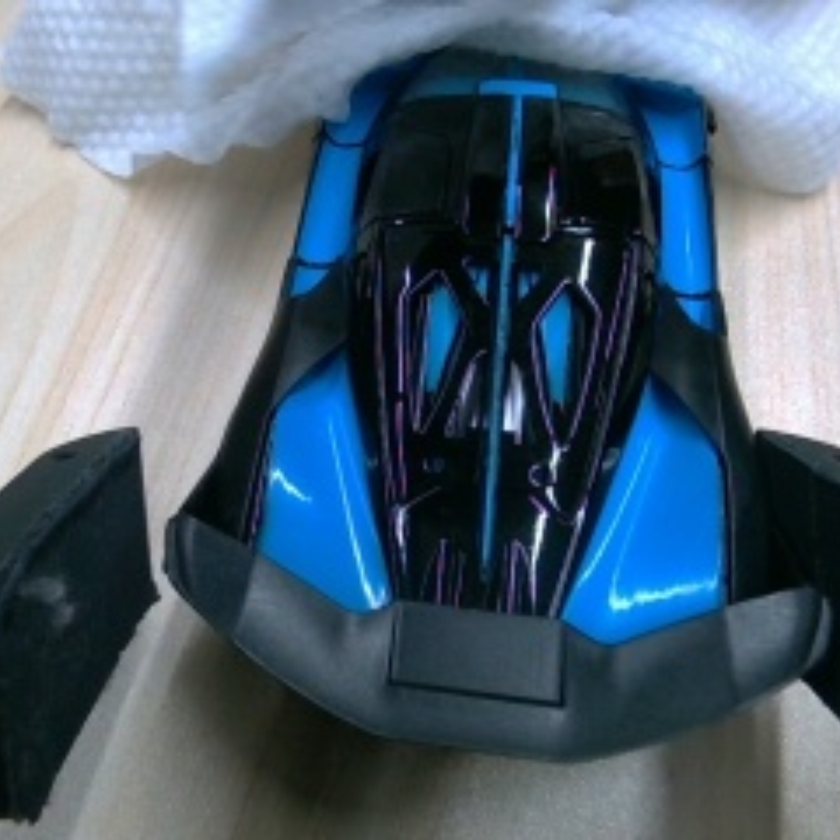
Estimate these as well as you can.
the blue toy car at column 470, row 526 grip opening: 0.061 meters
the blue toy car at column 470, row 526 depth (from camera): 0.086 meters
